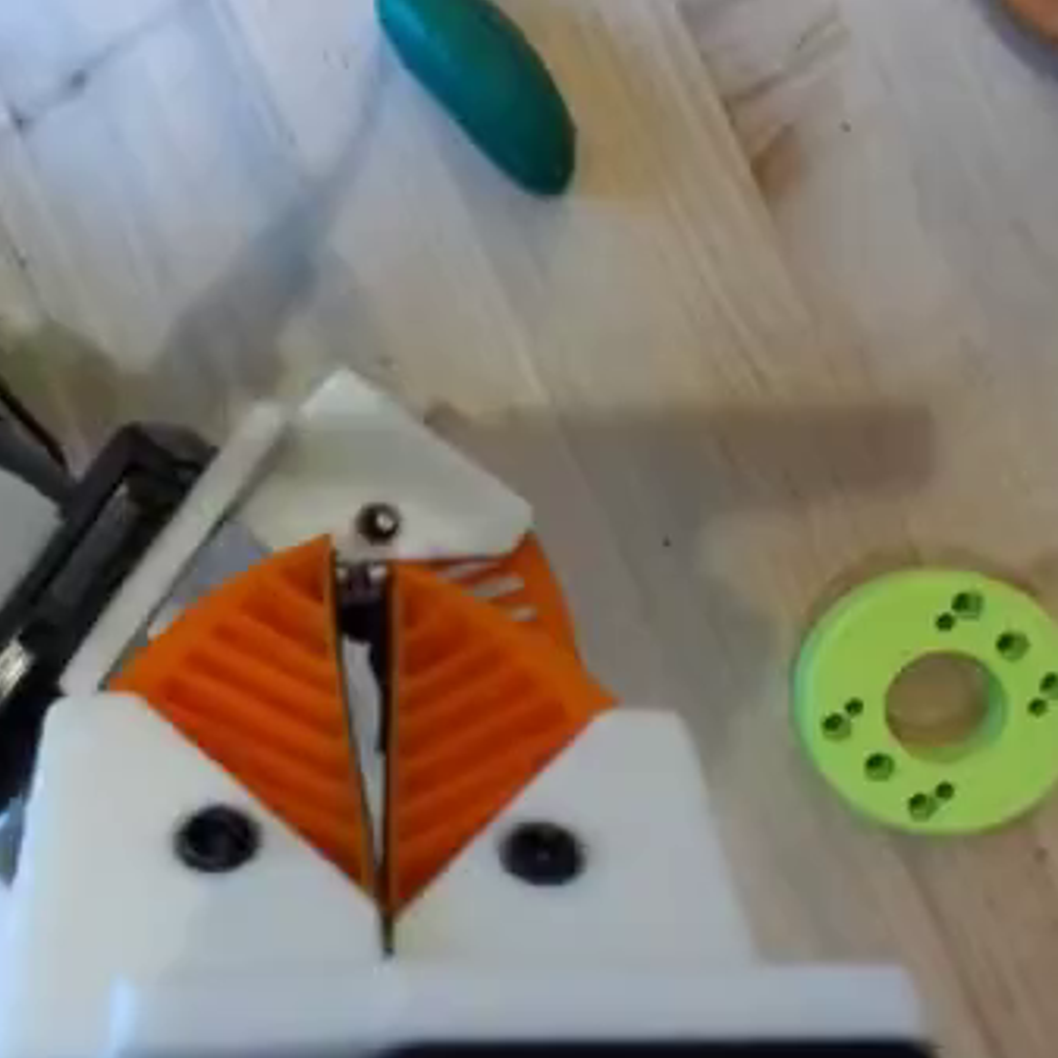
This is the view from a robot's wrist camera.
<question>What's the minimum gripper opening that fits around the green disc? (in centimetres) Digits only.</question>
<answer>9.1</answer>
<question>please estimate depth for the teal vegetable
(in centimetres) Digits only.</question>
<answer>37.6</answer>
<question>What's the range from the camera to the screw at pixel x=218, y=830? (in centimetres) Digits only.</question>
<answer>14.4</answer>
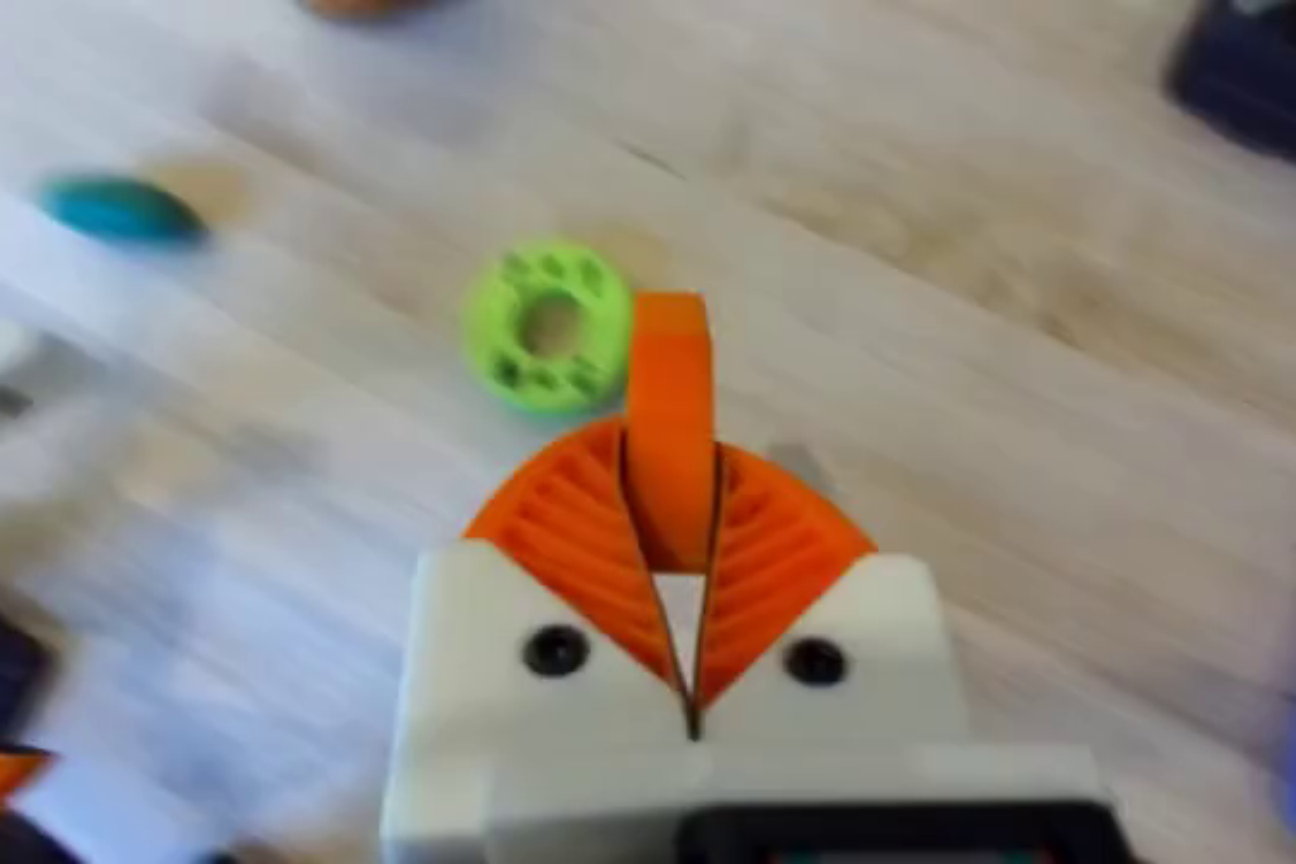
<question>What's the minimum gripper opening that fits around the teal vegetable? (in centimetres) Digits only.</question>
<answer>3.4</answer>
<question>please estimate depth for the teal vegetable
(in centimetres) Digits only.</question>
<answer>47.8</answer>
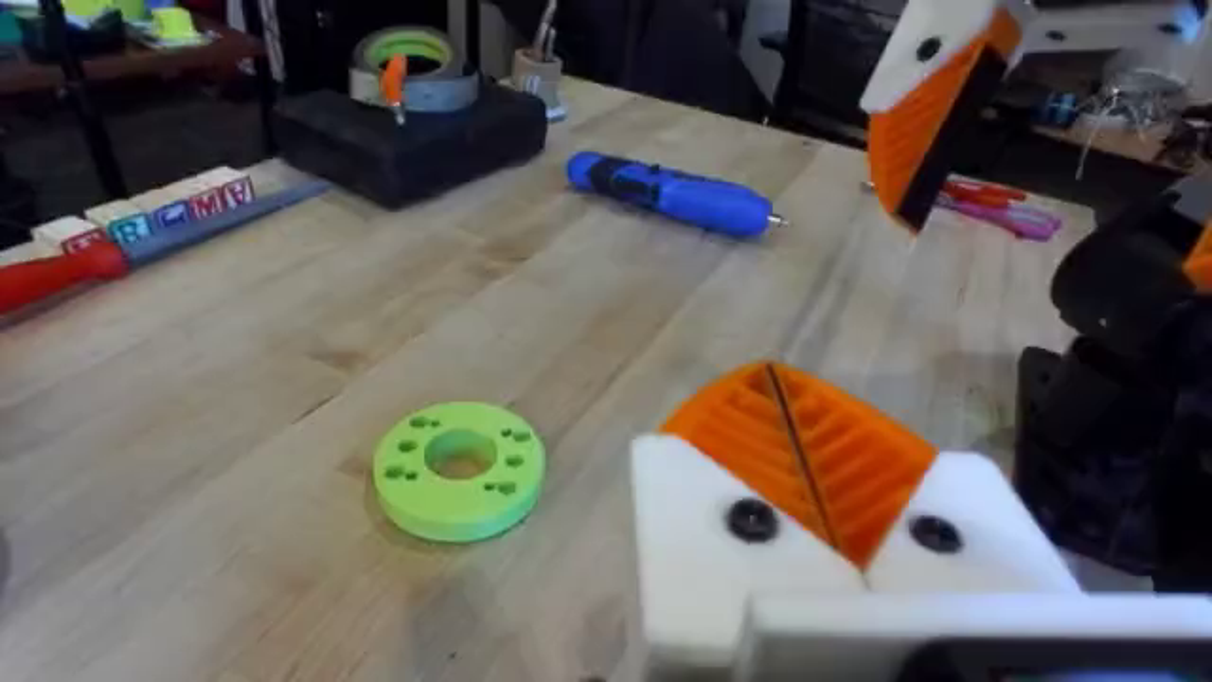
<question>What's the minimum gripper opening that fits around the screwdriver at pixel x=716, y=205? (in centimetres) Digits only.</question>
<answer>4.3</answer>
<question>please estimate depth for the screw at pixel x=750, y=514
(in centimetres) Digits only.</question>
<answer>11.2</answer>
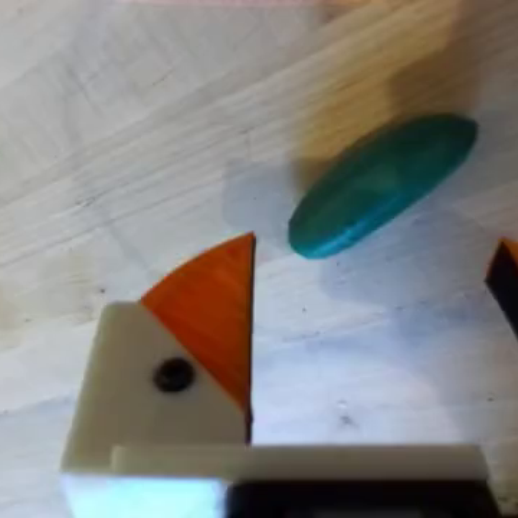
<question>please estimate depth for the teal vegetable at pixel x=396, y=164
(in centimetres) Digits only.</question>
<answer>20.7</answer>
